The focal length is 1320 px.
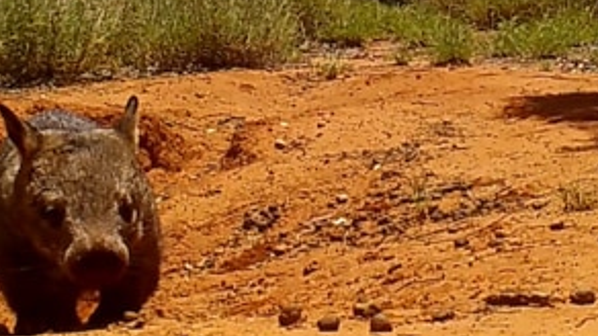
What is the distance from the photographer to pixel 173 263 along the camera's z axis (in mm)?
6565

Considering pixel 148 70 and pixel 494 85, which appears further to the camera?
pixel 148 70

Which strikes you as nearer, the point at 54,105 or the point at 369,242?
the point at 369,242

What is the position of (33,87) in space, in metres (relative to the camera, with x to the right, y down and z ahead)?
(-1.90, -0.57, 9.70)

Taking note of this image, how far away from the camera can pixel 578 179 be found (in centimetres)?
546

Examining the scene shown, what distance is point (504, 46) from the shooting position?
34.7 feet

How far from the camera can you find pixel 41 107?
8.31 m

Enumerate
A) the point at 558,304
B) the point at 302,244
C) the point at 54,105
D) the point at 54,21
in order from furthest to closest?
the point at 54,21 → the point at 54,105 → the point at 302,244 → the point at 558,304

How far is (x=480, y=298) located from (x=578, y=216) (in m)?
0.98

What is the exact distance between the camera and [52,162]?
547 cm

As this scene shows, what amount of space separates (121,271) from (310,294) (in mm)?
799

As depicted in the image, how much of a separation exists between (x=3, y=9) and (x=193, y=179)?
304 centimetres

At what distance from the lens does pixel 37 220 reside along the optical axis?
214 inches

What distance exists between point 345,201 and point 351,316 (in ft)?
7.28

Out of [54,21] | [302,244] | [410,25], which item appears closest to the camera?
[302,244]

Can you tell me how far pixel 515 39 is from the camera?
1061 cm

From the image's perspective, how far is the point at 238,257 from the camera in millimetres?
6180

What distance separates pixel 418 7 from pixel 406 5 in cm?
62

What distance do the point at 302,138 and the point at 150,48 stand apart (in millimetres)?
3080

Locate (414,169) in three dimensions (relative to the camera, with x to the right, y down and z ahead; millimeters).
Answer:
(564, 4, 6441)

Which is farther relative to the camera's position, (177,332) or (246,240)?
(246,240)

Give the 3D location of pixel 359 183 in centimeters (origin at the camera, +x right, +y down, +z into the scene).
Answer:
(30, 8, 651)

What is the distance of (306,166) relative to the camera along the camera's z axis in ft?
23.4
